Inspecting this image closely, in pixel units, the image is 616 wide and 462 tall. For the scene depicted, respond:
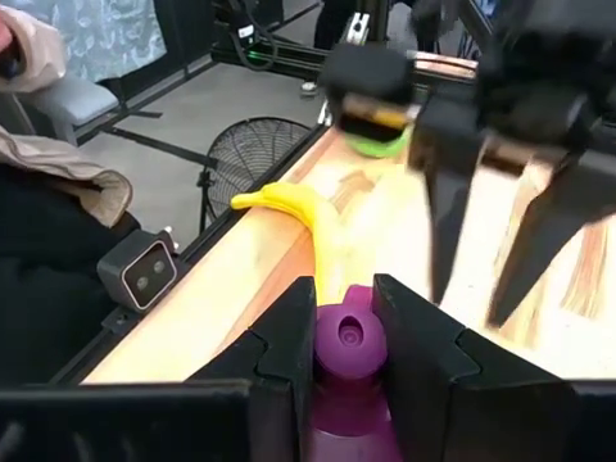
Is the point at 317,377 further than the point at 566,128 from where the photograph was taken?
No

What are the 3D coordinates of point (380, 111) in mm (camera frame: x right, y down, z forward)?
(34, -57, 197)

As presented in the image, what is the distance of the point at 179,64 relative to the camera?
2.566 m

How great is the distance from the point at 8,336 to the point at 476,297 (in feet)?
1.579

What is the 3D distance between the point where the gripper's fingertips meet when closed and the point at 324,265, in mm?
236

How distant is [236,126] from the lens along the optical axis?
1.157 m

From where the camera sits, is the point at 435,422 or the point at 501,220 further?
the point at 501,220

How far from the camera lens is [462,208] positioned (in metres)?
0.176

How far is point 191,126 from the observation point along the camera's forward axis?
2.195 meters

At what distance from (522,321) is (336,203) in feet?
0.651

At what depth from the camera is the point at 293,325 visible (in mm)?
76

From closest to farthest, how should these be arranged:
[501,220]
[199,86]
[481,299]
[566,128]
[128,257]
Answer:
[566,128] < [128,257] < [481,299] < [501,220] < [199,86]

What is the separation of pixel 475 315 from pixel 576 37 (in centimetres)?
23.9

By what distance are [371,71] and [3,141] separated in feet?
2.006

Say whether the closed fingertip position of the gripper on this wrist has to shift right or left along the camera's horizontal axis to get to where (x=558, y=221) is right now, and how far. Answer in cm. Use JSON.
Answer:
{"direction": "right", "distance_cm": 9.0}

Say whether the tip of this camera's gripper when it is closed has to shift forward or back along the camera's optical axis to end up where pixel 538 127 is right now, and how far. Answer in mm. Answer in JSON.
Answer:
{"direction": "forward", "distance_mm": 55}

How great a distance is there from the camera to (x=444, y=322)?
0.077 m

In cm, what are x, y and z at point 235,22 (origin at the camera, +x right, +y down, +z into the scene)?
(-11.3, -32.5, 64.6)

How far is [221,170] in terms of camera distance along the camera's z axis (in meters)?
1.257

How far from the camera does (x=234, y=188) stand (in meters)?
1.237

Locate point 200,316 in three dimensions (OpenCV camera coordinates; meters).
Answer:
(-0.084, 0.067, 0.328)

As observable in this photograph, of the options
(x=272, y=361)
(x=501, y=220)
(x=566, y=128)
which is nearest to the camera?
(x=272, y=361)

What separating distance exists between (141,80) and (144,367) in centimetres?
241.8

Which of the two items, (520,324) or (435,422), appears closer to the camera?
(435,422)

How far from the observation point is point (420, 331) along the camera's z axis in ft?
0.244

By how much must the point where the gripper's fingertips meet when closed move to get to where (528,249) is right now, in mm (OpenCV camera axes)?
(78, -10, 60)

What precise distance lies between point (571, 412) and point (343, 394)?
60mm
